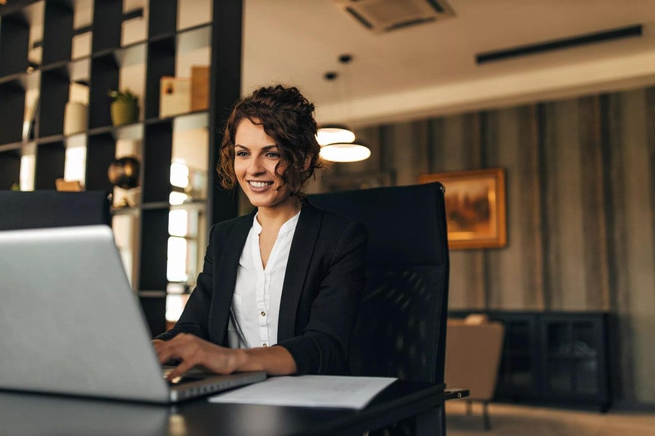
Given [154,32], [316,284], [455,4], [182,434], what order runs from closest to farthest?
1. [182,434]
2. [316,284]
3. [154,32]
4. [455,4]

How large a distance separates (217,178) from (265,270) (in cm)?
157

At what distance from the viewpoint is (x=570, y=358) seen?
17.1 ft

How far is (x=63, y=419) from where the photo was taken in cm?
67

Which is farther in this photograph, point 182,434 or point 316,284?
point 316,284

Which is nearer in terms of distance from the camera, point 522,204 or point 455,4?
point 455,4

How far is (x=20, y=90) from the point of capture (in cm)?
391

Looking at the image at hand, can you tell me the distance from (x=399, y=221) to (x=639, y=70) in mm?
4731

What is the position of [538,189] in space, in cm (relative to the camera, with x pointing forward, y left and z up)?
(588, -206, 28)

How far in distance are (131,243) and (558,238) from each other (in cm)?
442

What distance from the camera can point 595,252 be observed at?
5574mm

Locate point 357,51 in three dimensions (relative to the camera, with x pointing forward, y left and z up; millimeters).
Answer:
(5082, -256, 1407)

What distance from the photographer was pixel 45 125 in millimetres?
3678

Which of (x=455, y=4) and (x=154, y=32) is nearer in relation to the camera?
(x=154, y=32)

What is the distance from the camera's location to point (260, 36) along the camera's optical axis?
4789 millimetres

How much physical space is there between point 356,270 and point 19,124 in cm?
346

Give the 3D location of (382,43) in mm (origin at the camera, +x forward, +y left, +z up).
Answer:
(4918, -452, 1424)

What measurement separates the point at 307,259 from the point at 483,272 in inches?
200

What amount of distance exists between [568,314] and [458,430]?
71.2 inches

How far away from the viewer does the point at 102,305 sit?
68 centimetres

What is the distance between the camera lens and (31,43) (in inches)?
192

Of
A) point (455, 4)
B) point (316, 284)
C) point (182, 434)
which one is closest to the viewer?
point (182, 434)

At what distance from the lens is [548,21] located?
457 centimetres
